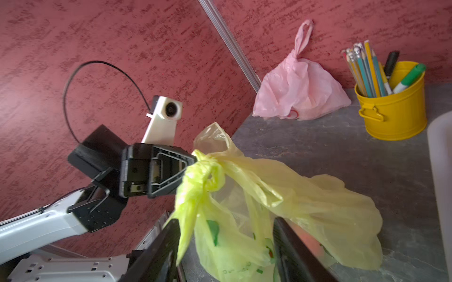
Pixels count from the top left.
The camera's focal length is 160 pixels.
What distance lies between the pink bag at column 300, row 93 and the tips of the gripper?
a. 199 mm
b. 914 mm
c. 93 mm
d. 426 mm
d. 426 mm
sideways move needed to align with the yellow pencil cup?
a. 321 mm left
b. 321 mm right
b. 321 mm right
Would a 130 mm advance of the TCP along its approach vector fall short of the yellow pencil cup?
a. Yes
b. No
a. Yes
